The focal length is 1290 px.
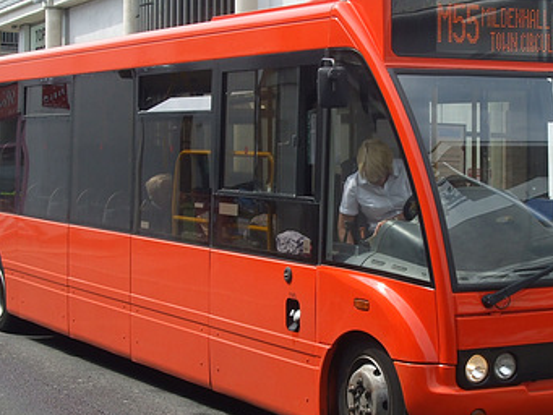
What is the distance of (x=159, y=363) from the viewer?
362 inches

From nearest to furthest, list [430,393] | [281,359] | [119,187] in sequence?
1. [430,393]
2. [281,359]
3. [119,187]

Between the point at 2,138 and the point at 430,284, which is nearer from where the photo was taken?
the point at 430,284

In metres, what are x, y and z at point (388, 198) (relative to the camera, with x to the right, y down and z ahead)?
(0.58, -0.05, 6.70)

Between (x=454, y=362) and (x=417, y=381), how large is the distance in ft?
0.69

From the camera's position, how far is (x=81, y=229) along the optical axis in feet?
34.5

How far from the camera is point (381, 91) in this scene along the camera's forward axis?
6.72 m

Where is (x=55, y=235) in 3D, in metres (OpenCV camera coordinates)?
(-1.87, 0.24, 11.05)

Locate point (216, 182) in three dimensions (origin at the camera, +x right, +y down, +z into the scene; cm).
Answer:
(-39, -16, 842)

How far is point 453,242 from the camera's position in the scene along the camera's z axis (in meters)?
6.42

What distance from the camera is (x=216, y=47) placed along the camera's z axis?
8468 mm

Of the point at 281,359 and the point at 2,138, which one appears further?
the point at 2,138

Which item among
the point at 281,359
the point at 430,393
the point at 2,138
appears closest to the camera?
the point at 430,393

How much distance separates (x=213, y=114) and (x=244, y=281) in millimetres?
1187

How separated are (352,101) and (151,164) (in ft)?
8.93

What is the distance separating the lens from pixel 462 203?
657cm

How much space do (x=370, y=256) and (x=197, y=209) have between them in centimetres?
208

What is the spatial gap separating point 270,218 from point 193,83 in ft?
4.78

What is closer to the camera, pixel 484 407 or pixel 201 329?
pixel 484 407

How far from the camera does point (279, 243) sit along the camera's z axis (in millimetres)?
7657

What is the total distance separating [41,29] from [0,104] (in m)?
23.6

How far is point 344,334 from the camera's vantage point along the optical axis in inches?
275

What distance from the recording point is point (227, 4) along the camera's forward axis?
83.1 ft
